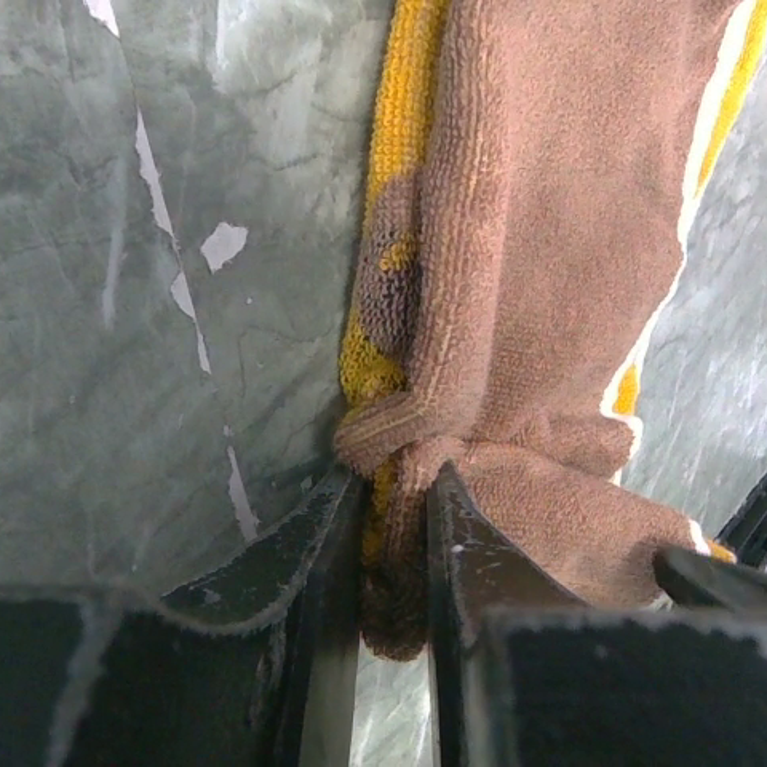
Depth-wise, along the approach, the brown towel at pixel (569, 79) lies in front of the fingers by 0.061 meters.
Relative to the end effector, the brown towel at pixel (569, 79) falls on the right.
